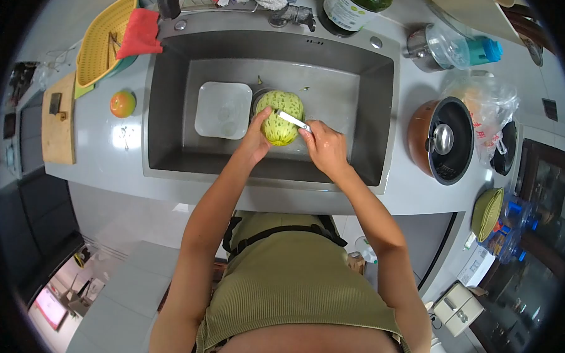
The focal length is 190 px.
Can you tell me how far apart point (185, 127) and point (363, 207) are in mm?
586

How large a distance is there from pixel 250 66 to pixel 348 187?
1.607ft

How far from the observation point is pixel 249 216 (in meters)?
0.485

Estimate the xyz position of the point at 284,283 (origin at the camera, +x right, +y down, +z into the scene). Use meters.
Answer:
(0.001, 0.135, 0.216)

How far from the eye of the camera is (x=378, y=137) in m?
0.486

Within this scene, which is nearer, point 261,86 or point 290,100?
point 290,100

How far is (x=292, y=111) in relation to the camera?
0.383 metres

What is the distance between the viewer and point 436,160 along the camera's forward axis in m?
0.438

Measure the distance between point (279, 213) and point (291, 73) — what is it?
447 mm

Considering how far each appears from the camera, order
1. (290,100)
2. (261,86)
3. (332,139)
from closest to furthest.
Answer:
1. (332,139)
2. (290,100)
3. (261,86)

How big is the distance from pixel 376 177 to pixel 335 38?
381mm

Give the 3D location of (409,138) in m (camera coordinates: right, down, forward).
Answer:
(0.336, -0.100, 0.424)

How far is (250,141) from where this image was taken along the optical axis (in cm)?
38.8

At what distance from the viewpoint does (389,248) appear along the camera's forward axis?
1.017 feet

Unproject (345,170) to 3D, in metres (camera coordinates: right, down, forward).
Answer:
(0.124, -0.013, 0.368)

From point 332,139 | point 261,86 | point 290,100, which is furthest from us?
point 261,86

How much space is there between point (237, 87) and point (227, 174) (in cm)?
33.3

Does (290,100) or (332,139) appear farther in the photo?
(290,100)

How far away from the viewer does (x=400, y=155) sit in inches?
17.59

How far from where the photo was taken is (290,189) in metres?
0.443

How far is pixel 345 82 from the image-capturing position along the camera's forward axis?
583 millimetres

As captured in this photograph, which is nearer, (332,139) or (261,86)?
(332,139)

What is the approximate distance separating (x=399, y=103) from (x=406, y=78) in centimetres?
8.0
